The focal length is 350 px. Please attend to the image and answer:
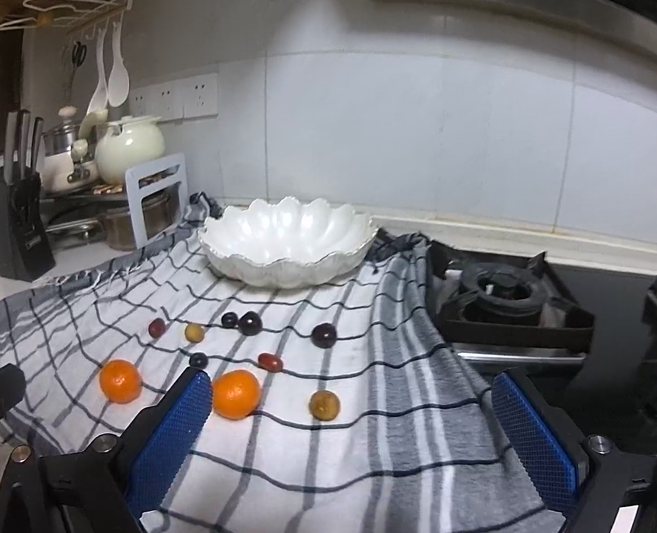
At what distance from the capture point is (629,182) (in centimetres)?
50.4

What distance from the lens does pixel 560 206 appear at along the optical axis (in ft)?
1.880

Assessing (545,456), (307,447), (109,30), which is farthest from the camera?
(109,30)

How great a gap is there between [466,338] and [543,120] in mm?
466

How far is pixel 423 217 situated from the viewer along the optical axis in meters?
0.652

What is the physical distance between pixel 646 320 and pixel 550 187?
31.7 cm

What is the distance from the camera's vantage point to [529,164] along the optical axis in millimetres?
556

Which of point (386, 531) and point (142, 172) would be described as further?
point (142, 172)

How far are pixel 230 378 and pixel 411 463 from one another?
165 mm

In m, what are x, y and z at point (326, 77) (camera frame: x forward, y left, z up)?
(0.575, 0.009, 0.349)

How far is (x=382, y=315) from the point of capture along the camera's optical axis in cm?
40.4

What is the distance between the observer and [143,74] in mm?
632

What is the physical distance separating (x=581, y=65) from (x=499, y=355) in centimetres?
56.9

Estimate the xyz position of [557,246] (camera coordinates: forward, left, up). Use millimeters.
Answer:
(589, -458, 41)

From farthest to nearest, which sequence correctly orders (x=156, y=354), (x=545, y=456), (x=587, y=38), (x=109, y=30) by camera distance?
(x=109, y=30) > (x=587, y=38) > (x=156, y=354) > (x=545, y=456)

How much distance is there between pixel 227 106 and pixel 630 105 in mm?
829

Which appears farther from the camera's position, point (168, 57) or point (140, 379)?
point (168, 57)

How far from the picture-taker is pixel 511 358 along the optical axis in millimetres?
329

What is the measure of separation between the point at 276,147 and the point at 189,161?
214 mm

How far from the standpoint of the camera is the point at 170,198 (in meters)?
0.671

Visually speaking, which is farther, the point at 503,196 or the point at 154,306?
the point at 503,196

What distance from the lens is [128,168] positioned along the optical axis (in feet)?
1.889

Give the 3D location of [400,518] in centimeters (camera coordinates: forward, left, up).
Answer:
(19.3, -4.7, -17.6)
